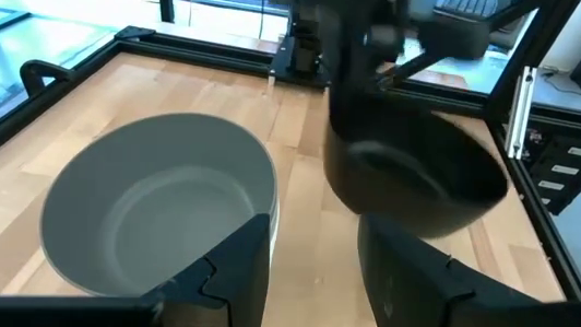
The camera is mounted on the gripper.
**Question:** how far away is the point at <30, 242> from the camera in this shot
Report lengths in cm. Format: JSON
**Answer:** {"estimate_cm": 34.8}

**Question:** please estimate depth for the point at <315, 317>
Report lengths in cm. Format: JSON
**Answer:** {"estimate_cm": 33.4}

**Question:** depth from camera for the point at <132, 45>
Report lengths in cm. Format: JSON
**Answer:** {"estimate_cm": 67.7}

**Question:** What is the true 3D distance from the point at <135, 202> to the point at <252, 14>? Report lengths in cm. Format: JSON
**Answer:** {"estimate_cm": 277.8}

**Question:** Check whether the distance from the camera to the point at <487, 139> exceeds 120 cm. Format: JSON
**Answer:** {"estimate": false}

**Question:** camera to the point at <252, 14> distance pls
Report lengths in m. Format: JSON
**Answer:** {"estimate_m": 2.780}

